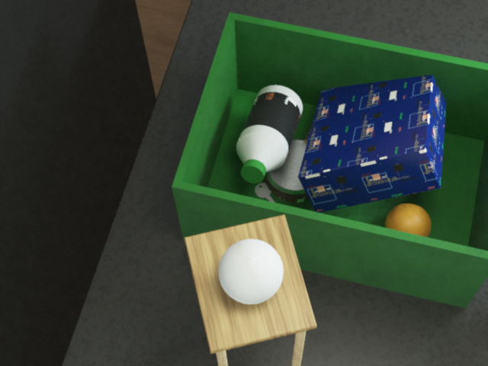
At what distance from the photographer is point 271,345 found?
1.088 metres

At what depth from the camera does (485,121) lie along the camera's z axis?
1.165m

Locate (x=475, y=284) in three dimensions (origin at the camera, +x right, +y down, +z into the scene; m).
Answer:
(0.278, 0.121, 1.025)

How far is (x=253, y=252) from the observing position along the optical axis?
0.749 m

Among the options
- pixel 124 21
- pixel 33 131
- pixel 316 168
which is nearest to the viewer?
pixel 316 168

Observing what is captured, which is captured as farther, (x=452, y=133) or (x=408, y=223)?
(x=452, y=133)

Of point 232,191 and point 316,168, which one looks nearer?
point 316,168

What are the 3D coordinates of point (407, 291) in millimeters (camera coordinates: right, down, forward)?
(211, 140, 1104)

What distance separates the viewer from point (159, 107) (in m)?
1.247

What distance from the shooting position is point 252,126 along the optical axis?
3.617 ft

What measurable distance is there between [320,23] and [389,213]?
348 mm

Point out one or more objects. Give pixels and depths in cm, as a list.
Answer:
- box (374, 142): 103.3 cm
- ball (251, 271): 74.2 cm

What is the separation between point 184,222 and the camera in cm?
108.9

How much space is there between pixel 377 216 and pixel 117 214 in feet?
1.169

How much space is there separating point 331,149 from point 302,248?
0.426 ft

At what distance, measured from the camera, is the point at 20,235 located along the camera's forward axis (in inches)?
53.98

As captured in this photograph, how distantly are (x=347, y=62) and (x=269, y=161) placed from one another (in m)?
0.171

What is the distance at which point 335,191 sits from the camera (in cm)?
104.7
